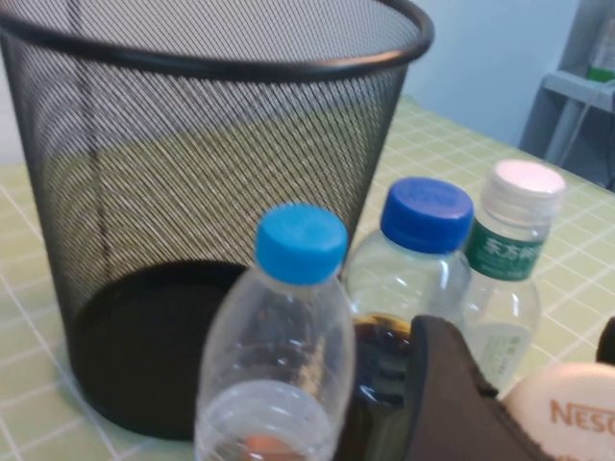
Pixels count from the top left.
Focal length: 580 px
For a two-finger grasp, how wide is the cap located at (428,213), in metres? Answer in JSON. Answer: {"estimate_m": 0.039}
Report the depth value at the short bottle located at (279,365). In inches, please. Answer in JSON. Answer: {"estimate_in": 8.7}
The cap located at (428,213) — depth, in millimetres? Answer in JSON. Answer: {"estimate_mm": 252}
